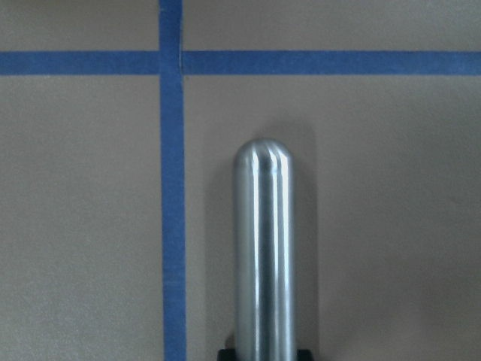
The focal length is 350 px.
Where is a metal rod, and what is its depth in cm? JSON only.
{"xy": [263, 167], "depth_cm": 13.3}
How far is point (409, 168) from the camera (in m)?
0.149
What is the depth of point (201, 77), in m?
0.146
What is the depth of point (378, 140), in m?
0.148
